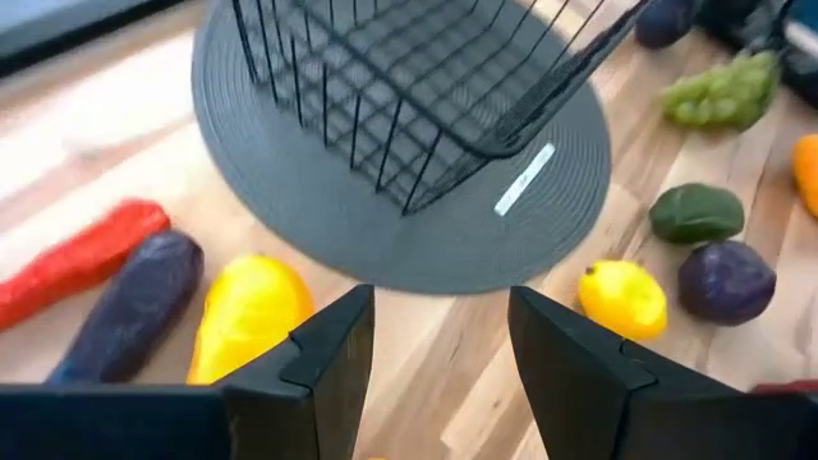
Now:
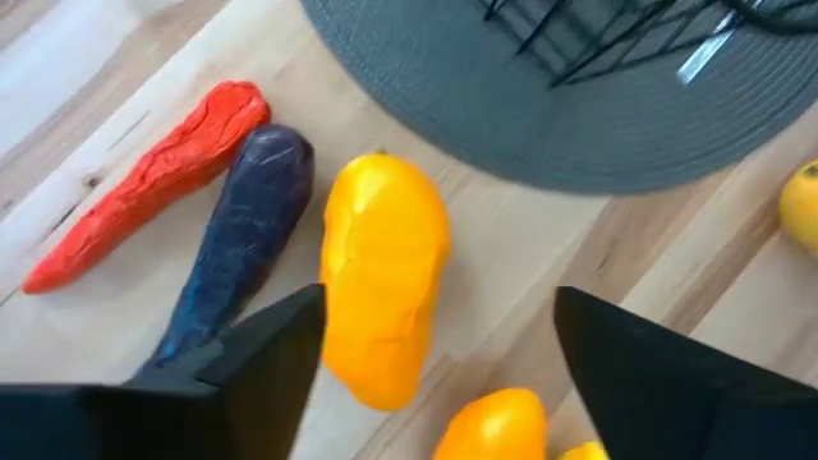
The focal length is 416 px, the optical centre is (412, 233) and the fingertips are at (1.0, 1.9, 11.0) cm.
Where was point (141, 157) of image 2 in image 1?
[40, 256]
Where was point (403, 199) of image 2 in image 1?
[274, 288]
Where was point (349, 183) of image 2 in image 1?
[229, 275]
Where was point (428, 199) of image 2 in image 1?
[296, 289]
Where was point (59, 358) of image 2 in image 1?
out of view
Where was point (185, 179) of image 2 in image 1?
[82, 274]
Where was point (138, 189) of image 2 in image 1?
[30, 283]
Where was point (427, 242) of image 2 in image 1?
[292, 321]
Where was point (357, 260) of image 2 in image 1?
[228, 333]
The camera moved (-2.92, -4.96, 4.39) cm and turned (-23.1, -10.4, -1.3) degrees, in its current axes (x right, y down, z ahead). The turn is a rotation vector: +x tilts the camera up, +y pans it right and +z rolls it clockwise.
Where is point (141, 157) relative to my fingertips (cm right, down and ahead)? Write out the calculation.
Match in image 1: (40, 256)
Lens distortion: small
With the camera's turn undone = (40, 256) rotated by (23.1, 10.4, 1.3) degrees = (143, 83)
Parallax in y = 83 - 157 = -74 px
Pixels from centre = 83 - 233 = -150 px
Depth = (focal length * move down - pixels from centre * move ahead) / parallax = (416 * (-4.96) - (-150) * 4.39) / (-74) = (-2063.36 - (-658.5)) / (-74) = -1404.86 / (-74) = 19.0 cm
Right of the camera ≈ -12.6 cm
Down from the camera ≈ -3.5 cm
Offset = (right, down, depth) - fingertips = (-12.6, -3.5, 19.0) - (1.0, 1.9, 11.0) = (-13.6, -5.4, 8.0) cm
Is that point where the fingertips would close? no
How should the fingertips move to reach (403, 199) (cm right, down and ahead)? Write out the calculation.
Match in image 1: (274, 288)
Lens distortion: small
With the camera's turn undone = (274, 288) rotated by (23.1, 10.4, 1.3) degrees = (353, 116)
Parallax in y = 116 - 199 = -83 px
Pixels from centre = 116 - 233 = -117 px
Depth = (focal length * move down - pixels from centre * move ahead) / parallax = (416 * (-4.96) - (-117) * 4.39) / (-83) = (-2063.36 - (-513.63)) / (-83) = -1549.73 / (-83) = 18.7 cm
Right of the camera = (x - centre x) * depth / focal length = (403 - 412) * 18.7 / 416 = -0.4 cm
Down from the camera = (y - centre y) * depth / focal length = (199 - 233) * 18.7 / 416 = -1.5 cm
Offset = (right, down, depth) - fingertips = (-0.4, -1.5, 18.7) - (1.0, 1.9, 11.0) = (-1.4, -3.4, 7.7) cm
Is that point where the fingertips would close? no
